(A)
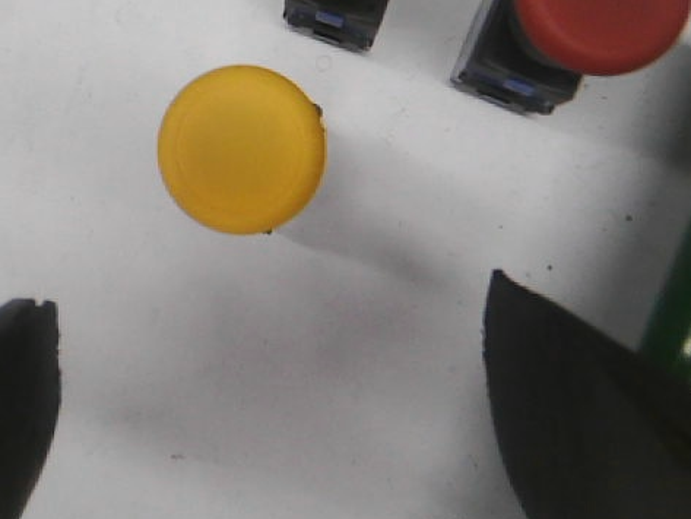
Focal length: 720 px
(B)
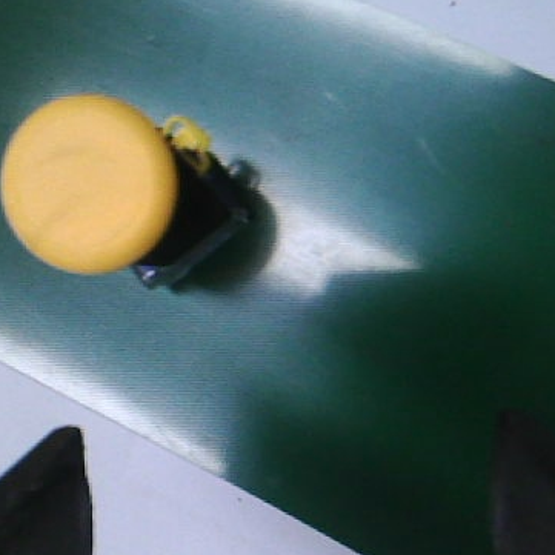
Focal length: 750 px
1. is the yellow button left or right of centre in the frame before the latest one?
left
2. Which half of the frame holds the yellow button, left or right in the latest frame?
left
